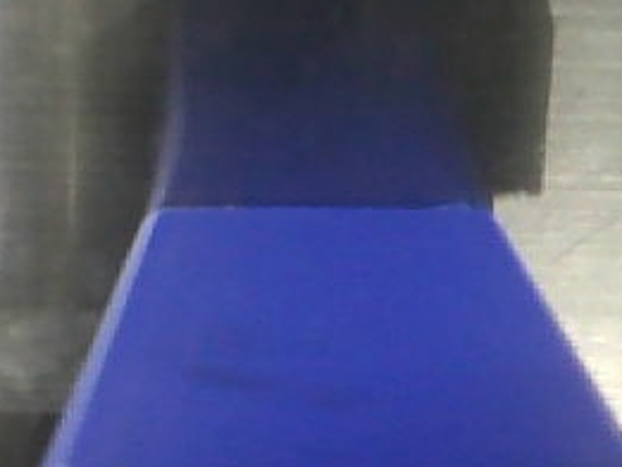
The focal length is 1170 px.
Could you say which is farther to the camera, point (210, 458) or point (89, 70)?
point (89, 70)

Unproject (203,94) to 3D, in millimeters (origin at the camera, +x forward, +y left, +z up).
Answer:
(136, 12, 16)

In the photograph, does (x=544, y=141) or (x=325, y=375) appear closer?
(x=325, y=375)

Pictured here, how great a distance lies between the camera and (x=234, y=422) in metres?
0.088

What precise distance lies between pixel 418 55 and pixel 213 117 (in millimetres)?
25

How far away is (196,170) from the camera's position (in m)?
0.139

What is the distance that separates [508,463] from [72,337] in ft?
0.254

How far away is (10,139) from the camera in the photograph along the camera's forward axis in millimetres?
140

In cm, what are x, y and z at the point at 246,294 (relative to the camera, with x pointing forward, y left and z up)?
(11.2, 0.6, -0.6)

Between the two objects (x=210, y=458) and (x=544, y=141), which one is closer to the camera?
(x=210, y=458)

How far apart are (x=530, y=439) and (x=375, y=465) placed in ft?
0.040

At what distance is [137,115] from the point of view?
13.7cm

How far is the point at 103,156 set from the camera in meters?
0.138

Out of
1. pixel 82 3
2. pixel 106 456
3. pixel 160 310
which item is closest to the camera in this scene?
pixel 106 456

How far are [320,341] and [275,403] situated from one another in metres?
0.012

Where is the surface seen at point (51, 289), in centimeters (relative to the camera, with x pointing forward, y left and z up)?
(14.4, 3.2, -0.7)

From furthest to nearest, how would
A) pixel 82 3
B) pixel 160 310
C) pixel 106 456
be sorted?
pixel 82 3 > pixel 160 310 > pixel 106 456

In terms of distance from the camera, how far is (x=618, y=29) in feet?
0.495

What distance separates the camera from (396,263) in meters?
0.120

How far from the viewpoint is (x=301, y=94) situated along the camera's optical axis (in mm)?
136

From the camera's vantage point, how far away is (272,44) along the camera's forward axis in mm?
135
